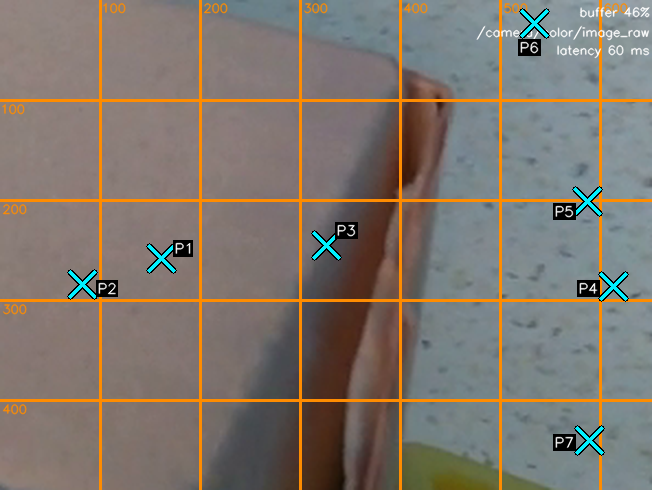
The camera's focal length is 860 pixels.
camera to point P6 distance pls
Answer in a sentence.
Its depth is about 0.264 metres.
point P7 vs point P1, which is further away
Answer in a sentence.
I think point P7.
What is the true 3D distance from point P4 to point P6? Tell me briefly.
Around 0.086 metres.
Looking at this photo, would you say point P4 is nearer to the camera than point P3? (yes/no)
no
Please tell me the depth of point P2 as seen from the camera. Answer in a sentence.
It's 0.076 metres away.
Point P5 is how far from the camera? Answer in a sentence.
Point P5 sits about 0.244 metres away.
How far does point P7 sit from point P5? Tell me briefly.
Straight line: 0.066 metres.
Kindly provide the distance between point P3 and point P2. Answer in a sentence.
That's roughly 0.022 metres.
